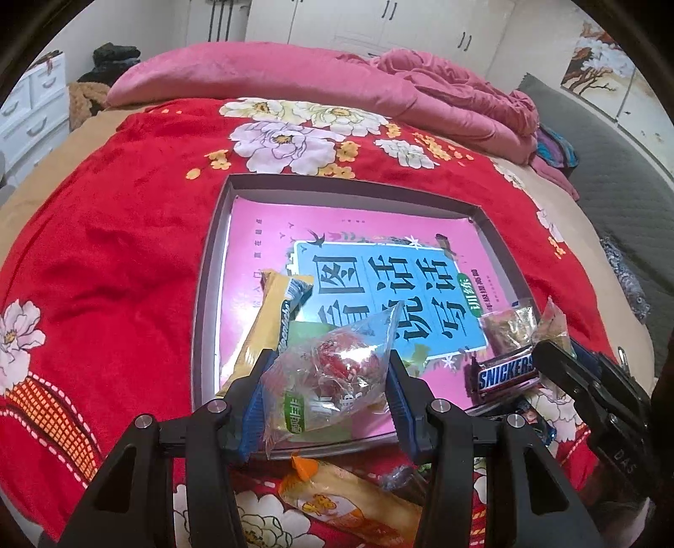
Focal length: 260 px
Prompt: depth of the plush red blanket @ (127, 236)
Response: The z-distance from the camera to the plush red blanket @ (127, 236) is 0.17 meters.

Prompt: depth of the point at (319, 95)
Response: The z-distance from the camera to the point at (319, 95) is 0.44 meters.

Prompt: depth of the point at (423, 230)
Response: The z-distance from the camera to the point at (423, 230) is 0.27 meters.

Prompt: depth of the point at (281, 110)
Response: The z-distance from the camera to the point at (281, 110) is 0.37 meters.

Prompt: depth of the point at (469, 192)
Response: The z-distance from the camera to the point at (469, 192) is 0.34 meters.

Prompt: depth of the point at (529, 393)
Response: The z-distance from the camera to the point at (529, 393) is 0.18 meters.

